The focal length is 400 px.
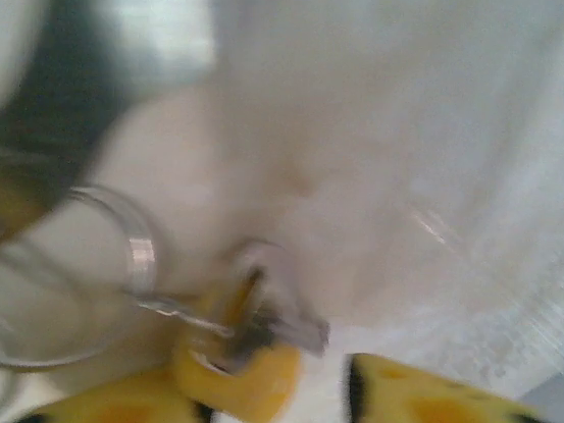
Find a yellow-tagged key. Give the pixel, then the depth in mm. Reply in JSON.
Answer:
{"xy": [243, 373], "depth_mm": 71}

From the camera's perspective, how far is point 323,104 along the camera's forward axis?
0.193ft

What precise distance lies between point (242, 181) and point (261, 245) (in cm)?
1.6

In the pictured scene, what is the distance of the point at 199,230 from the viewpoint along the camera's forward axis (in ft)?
0.207

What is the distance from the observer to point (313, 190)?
0.227 feet

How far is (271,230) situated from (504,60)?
5.1 cm

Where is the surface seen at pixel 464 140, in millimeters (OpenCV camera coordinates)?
(36, -14, 81)

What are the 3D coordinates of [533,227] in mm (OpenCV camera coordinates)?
(80, 5, 127)

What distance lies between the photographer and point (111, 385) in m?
0.073

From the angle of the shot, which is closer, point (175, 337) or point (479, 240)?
point (175, 337)

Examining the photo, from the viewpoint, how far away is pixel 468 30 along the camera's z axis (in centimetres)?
6.3

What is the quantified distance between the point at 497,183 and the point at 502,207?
13mm

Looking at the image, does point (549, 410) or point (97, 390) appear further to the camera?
point (549, 410)

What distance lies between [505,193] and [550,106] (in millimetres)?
24

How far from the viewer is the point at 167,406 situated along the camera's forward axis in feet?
0.220

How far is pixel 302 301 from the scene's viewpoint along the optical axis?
90 millimetres

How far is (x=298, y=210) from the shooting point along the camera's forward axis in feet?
0.232

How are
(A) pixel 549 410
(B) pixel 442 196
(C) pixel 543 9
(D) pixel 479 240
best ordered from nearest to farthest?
(C) pixel 543 9 → (B) pixel 442 196 → (D) pixel 479 240 → (A) pixel 549 410
